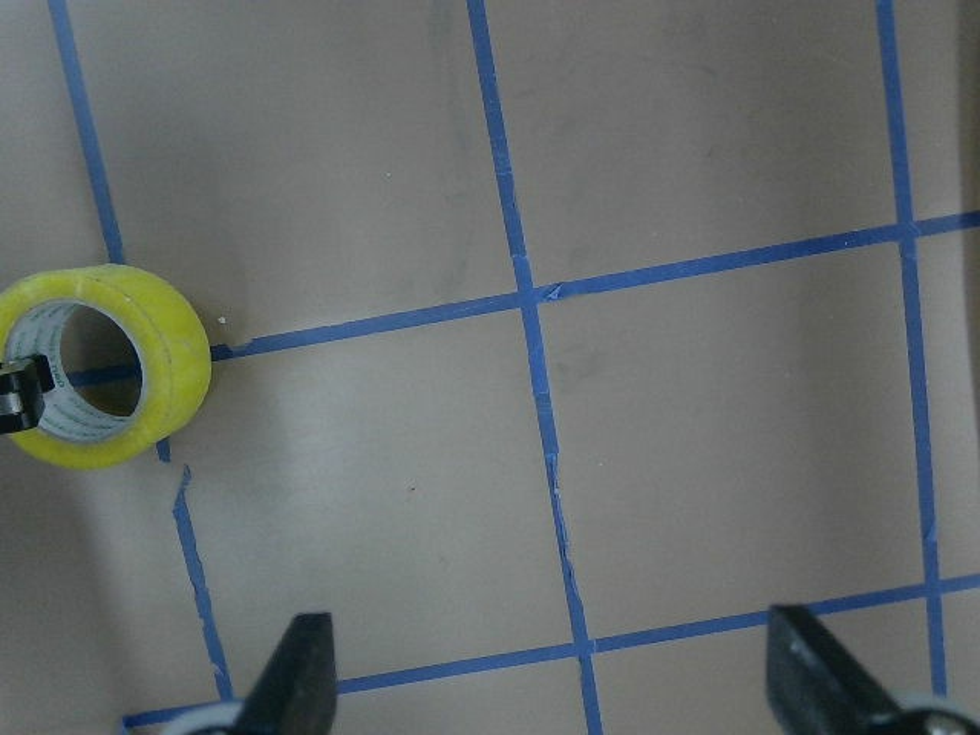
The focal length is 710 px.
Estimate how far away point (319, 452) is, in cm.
45.9
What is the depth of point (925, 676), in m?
0.489
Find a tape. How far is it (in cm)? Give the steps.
Pixel: (80, 437)
Edge pixels: (95, 266), (118, 462)
Size in pixels = √((118 − 95)² + (462 − 266)²) = 197 px
Real size ≈ 11.3 cm
Distance = focal length × real size ÷ size in pixels = 710 × 11.3 ÷ 197 = 40.7 cm
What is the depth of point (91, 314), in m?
0.444
